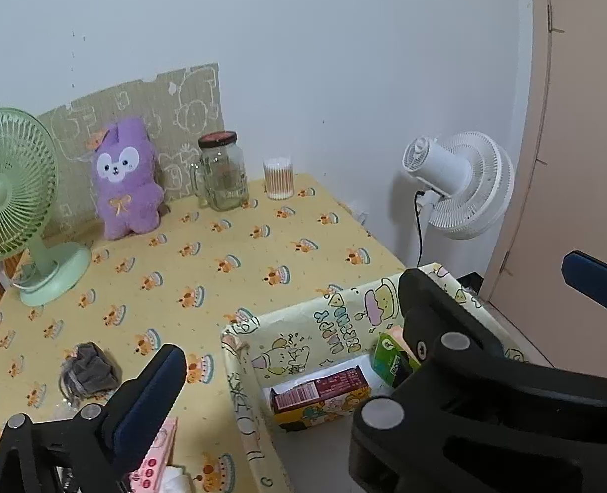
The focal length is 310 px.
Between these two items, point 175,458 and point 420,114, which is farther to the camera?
point 420,114

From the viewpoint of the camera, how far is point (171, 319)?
0.346 m

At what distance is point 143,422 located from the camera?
0.072m

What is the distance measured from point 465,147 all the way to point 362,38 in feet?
1.220

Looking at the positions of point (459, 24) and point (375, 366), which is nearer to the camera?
point (375, 366)

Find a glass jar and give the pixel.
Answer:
(221, 172)

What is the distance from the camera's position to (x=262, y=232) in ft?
1.625

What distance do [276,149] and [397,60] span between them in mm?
388

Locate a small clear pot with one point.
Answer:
(279, 178)

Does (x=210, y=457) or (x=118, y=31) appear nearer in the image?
(x=210, y=457)

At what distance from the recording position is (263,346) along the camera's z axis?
8.71 inches

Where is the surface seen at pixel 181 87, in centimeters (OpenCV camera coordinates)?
(-24.3, -31.9, 51.6)

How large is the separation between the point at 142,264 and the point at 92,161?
0.932ft

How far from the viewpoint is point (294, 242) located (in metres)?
0.467

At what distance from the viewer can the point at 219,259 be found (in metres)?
0.443

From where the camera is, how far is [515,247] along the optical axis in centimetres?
106.2

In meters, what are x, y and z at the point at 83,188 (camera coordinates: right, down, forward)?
(-0.475, -0.131, 0.529)

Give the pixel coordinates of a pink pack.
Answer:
[153,455]

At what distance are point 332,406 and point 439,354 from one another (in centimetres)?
17.2

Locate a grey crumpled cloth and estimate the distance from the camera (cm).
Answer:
(89, 368), 23.9 cm

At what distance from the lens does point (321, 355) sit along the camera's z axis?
0.819 feet

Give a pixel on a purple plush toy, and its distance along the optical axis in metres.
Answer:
[126,179], 0.477 metres
